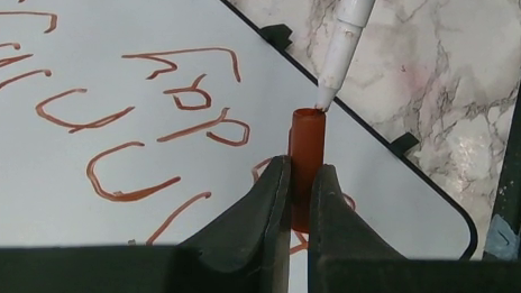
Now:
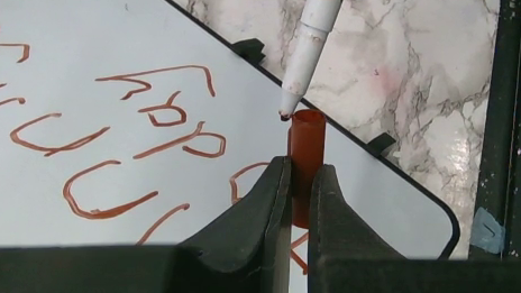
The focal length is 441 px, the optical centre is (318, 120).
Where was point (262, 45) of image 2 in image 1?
[290, 31]
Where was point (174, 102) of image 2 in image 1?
[199, 85]
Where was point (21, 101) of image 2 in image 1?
[48, 73]
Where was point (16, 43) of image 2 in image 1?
[43, 12]
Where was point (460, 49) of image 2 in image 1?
[491, 52]
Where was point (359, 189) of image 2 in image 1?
[379, 188]
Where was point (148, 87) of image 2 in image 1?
[174, 67]
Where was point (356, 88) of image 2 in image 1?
[381, 83]
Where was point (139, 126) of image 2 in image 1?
[164, 108]
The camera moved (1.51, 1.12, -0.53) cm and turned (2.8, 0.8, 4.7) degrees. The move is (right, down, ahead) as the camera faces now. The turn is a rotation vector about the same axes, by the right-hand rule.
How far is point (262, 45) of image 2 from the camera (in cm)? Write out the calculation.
Match in image 1: (290, 31)
Lens distortion: small
With the camera's turn undone = (290, 31) rotated by (-2.8, -0.8, -4.7) degrees = (278, 56)
Disparity in x = 278 - 262 = 16 px
Pixels from centre = 278 - 318 = -40 px
Depth = (focal length × move right - pixels from centre × move ahead) / disparity = (441 × 1.51 - (-40) × (-0.53)) / 16 = (665.91 - 21.2) / 16 = 644.71 / 16 = 40.3 cm
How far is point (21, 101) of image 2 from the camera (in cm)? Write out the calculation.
Match in image 1: (48, 73)
Lens distortion: small
With the camera's turn undone = (48, 73) rotated by (-2.8, -0.8, -4.7) degrees = (38, 117)
Disparity in x = 38 - 21 = 17 px
Pixels from centre = 38 - 318 = -280 px
Depth = (focal length × move right - pixels from centre × move ahead) / disparity = (441 × 1.51 - (-280) × (-0.53)) / 17 = (665.91 - 148.4) / 17 = 517.51 / 17 = 30.4 cm
